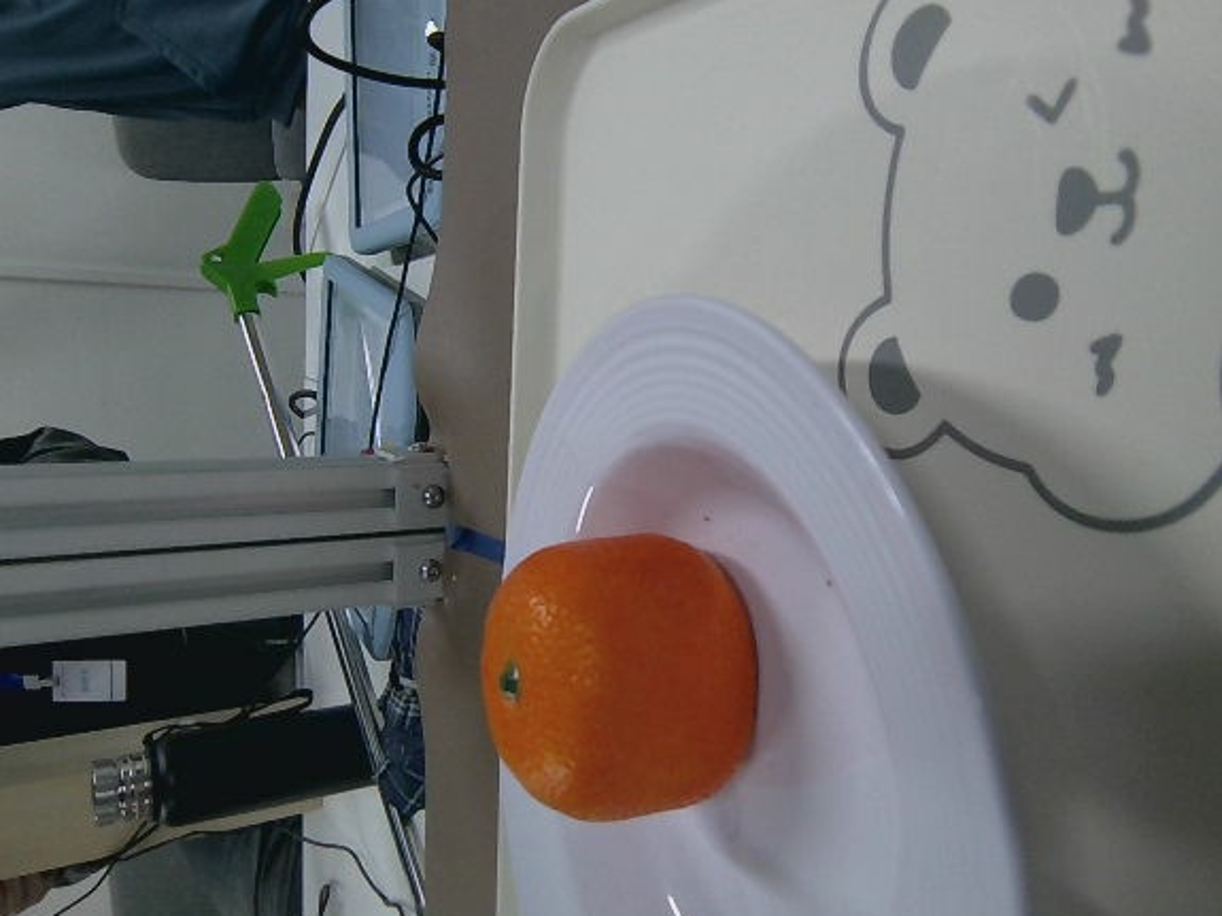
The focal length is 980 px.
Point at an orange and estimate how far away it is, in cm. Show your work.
Location: (621, 642)
Endpoints: (604, 537), (635, 814)
Size in pixels = √((635 - 604)² + (814 - 537)²) = 279 px
Physical size ≈ 6.3 cm
Distance from the camera = focal length · physical size / size in pixels = 980 · 6.3 / 279 = 22.1 cm
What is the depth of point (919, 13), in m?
0.204
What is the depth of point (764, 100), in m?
0.246
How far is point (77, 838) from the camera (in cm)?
93.2
